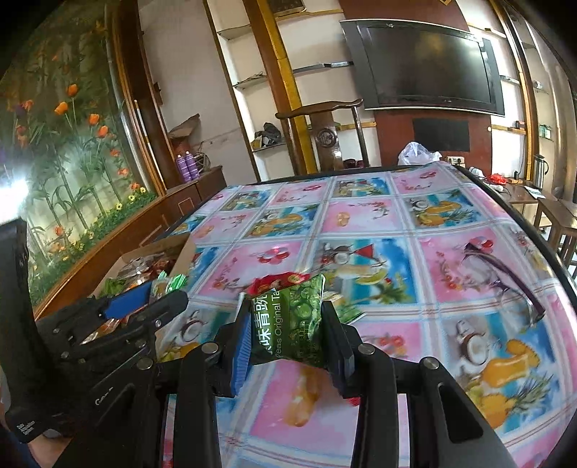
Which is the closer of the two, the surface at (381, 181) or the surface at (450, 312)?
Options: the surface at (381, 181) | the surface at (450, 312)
the surface at (450, 312)
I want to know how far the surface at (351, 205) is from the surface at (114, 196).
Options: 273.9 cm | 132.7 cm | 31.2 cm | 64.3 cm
132.7 cm
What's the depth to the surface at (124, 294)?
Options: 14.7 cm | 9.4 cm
14.7 cm
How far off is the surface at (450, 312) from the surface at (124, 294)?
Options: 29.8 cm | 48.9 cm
29.8 cm
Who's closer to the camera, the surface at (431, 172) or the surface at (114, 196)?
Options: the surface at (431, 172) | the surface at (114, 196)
the surface at (431, 172)
